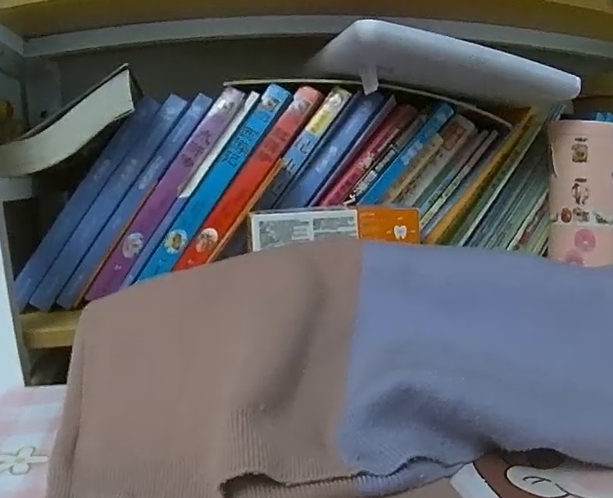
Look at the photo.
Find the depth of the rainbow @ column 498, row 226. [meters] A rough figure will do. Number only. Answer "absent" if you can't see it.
absent
Where in the image do you see a knitted sweater, and how far from the camera (in meters)? Answer "absent" if you can't see it.
column 281, row 374, 0.33 meters
